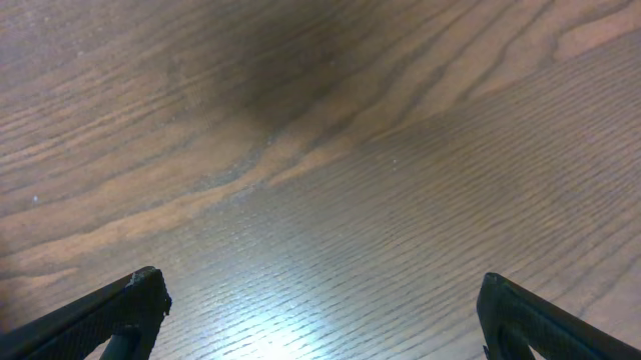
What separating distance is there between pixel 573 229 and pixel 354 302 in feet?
0.535

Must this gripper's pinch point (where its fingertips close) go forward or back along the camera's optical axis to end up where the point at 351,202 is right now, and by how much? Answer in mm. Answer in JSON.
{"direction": "forward", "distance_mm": 127}

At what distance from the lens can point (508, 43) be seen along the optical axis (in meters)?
0.228

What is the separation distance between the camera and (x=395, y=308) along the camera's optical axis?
0.727 feet

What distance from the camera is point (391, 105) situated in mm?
224

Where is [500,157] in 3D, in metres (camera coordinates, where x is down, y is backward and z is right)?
(-0.015, -0.226, 0.128)

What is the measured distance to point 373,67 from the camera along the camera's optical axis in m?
0.224

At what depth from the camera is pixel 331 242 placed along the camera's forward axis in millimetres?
221

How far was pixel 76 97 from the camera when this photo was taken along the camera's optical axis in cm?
21.7

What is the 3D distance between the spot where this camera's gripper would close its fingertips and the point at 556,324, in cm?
5.7

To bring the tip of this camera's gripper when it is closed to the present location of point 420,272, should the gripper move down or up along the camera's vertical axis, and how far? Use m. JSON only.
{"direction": "down", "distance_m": 0.030}

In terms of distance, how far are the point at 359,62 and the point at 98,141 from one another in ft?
0.606

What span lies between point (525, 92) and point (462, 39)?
0.191ft

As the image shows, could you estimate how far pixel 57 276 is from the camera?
215 millimetres

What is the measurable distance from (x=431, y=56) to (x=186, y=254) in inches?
8.50

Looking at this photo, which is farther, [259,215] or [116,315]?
[259,215]

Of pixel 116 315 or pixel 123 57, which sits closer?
pixel 116 315

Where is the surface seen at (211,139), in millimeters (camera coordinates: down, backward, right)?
(-27, -220, -72)

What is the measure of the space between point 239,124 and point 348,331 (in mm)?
159

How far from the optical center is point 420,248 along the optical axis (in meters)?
0.223

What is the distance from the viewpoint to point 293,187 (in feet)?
0.725

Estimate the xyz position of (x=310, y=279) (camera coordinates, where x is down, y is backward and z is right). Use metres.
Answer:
(0.068, -0.220, -0.004)

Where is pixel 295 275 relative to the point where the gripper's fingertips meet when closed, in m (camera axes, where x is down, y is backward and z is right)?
(0.031, -0.125, -0.014)

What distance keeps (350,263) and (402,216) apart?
48 mm

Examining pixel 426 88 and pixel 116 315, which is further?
pixel 426 88
